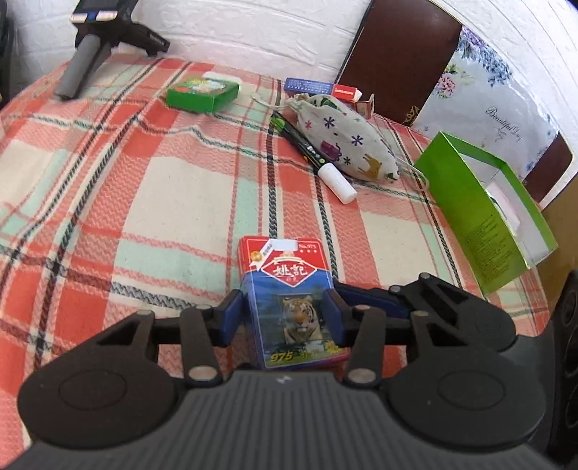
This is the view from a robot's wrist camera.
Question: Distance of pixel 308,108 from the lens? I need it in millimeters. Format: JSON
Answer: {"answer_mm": 258}

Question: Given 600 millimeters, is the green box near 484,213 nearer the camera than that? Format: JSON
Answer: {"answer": true}

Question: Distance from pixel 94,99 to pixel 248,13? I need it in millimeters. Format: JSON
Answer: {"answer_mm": 270}

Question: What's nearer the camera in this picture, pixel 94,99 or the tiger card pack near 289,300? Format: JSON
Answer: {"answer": "tiger card pack near 289,300"}

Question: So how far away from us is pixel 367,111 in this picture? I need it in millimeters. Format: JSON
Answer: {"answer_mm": 283}

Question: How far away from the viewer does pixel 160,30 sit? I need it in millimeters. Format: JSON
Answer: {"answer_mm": 327}

